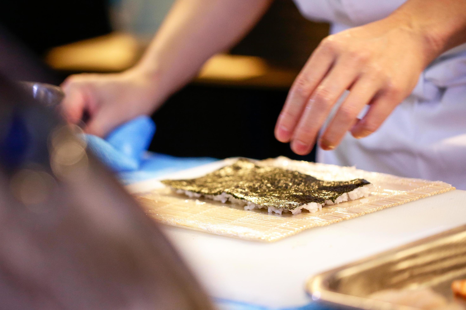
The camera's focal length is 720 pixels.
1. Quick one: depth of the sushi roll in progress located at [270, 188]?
71.2 centimetres
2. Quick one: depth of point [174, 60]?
103.0 centimetres
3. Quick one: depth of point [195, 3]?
103.2 centimetres
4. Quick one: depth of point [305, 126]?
69.6 centimetres
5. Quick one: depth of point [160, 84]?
103.1 centimetres
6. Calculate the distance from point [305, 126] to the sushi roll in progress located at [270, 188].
7.2 centimetres
